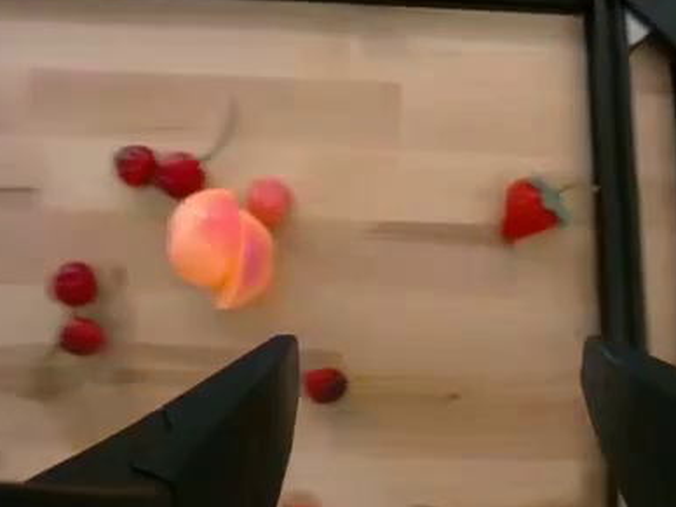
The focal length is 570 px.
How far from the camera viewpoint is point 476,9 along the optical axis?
357 mm

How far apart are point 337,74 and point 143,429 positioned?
31.3cm

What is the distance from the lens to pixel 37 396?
0.32 metres

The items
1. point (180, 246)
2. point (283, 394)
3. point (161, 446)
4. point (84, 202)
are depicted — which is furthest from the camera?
point (84, 202)

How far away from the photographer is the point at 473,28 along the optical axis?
35.5cm

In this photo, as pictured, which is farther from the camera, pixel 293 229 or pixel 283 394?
pixel 293 229

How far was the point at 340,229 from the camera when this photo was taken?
13.14 inches

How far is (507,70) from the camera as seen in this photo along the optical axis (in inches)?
13.68

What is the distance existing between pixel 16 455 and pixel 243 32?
0.27 metres

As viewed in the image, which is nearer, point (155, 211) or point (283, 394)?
point (283, 394)

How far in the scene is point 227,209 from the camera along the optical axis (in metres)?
0.30

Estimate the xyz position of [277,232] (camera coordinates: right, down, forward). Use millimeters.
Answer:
(-34, -12, 335)

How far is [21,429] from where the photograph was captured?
32.0 centimetres

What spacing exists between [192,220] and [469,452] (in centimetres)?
19.4

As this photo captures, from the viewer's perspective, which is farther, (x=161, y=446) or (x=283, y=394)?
(x=283, y=394)

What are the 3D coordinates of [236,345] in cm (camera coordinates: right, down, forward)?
(-5.6, 5.2, 32.4)

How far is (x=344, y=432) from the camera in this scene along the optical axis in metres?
0.31

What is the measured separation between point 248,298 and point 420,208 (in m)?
0.11

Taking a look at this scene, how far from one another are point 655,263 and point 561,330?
0.07 m

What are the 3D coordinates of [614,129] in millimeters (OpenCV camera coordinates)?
(165, -74, 324)

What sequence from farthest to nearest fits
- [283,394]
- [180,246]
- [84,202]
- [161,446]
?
[84,202] → [180,246] → [283,394] → [161,446]

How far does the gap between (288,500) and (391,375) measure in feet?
0.28

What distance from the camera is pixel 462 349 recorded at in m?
0.32
